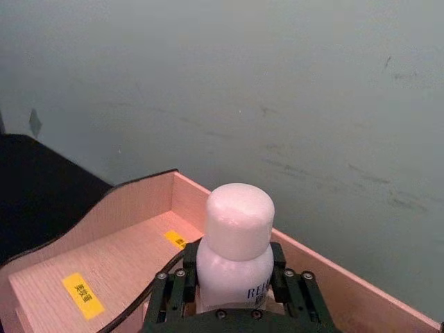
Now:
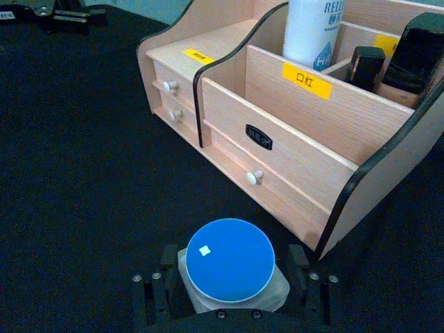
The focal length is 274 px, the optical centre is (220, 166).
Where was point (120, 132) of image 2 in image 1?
out of view
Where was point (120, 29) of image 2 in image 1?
[26, 172]
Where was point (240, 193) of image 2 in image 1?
out of view
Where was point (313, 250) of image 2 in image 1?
out of view
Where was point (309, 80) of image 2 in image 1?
out of view
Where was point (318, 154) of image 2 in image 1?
out of view
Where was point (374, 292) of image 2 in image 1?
out of view
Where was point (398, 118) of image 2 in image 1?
out of view
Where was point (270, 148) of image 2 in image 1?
out of view
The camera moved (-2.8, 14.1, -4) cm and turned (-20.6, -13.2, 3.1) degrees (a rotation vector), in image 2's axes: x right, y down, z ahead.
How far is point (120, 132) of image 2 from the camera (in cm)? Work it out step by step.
Same point in image 1: out of view, so can't triangulate
Estimated depth ≈ 34.8 cm
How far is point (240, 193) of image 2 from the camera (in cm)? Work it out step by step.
Same point in image 1: out of view, so can't triangulate
Estimated depth ≈ 27.0 cm
